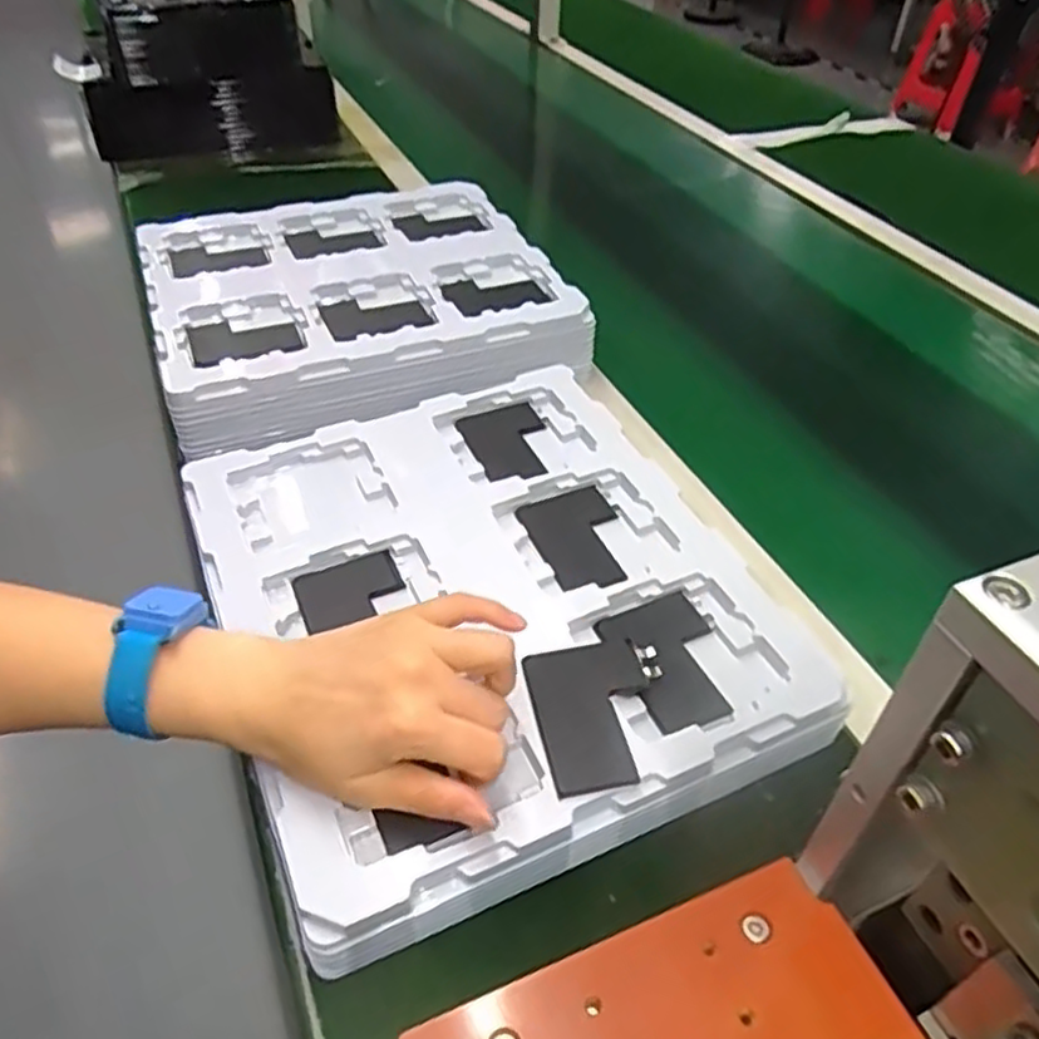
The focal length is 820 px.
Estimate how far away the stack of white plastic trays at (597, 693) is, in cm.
47.3
